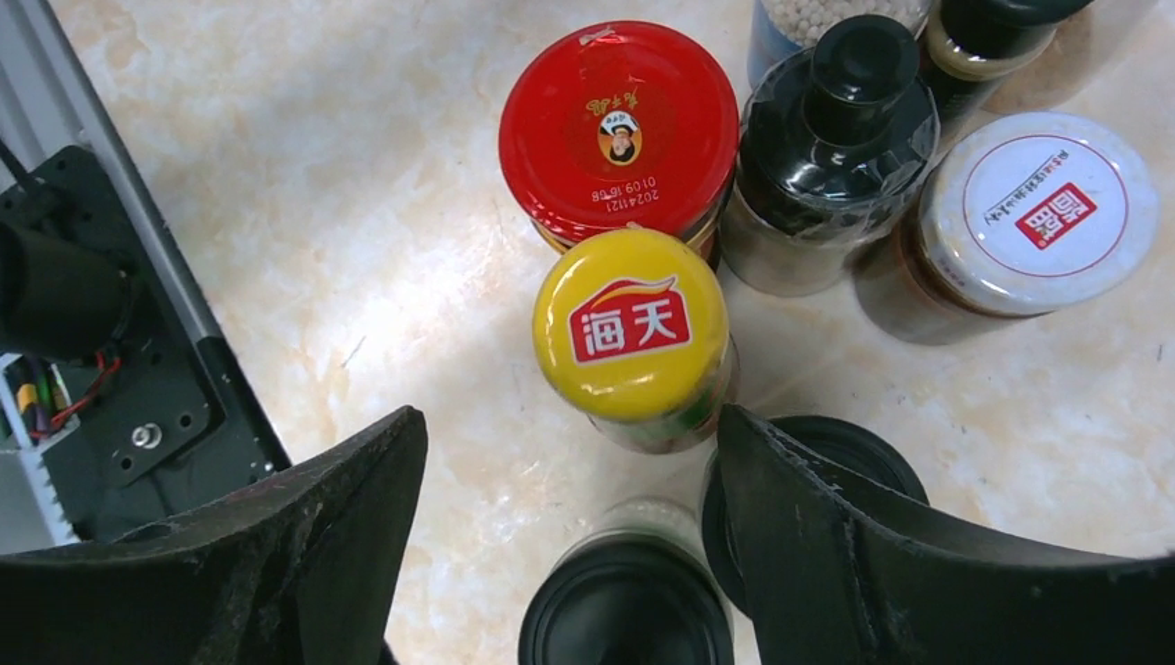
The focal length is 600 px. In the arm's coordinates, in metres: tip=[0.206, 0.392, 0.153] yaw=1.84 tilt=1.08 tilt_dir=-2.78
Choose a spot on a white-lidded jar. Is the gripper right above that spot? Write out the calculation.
White-lidded jar: at (1026, 236)
Going straight down, the gripper lands at: (623, 438)
Offset right in the picture ≈ 0.130 m
Offset up in the picture ≈ 0.054 m
Picture right, in the arm's axes = (cos(yaw), sin(yaw)) = (cos(1.84), sin(1.84)) = (-0.266, 0.964)
Picture up, in the arm's axes = (-sin(yaw), cos(yaw)) = (-0.964, -0.266)
Move = offset right · picture right + offset up · picture up = 0.130 · (-0.266, 0.964) + 0.054 · (-0.964, -0.266) = (-0.087, 0.111) m
New position = tip + move = (0.206, 0.392) + (-0.087, 0.111) = (0.119, 0.503) m
Length of the move = √((-0.087)² + 0.111²) = 0.141 m
Lined up (within 0.02 m)? 0.141 ≥ 0.02, so no
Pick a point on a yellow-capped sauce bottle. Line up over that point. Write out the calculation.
Yellow-capped sauce bottle: at (633, 349)
Going straight down, the gripper lands at: (623, 438)
Offset right in the picture ≈ 0.020 m
Offset up in the picture ≈ 0.007 m
Picture right, in the arm's axes = (cos(yaw), sin(yaw)) = (cos(1.84), sin(1.84)) = (-0.266, 0.964)
Picture up, in the arm's axes = (-sin(yaw), cos(yaw)) = (-0.964, -0.266)
Move = offset right · picture right + offset up · picture up = 0.020 · (-0.266, 0.964) + 0.007 · (-0.964, -0.266) = (-0.012, 0.017) m
New position = tip + move = (0.206, 0.392) + (-0.012, 0.017) = (0.194, 0.409) m
Length of the move = √((-0.012)² + 0.017²) = 0.021 m
Lined up already (within 0.02 m)? 0.021 ≥ 0.02, so no
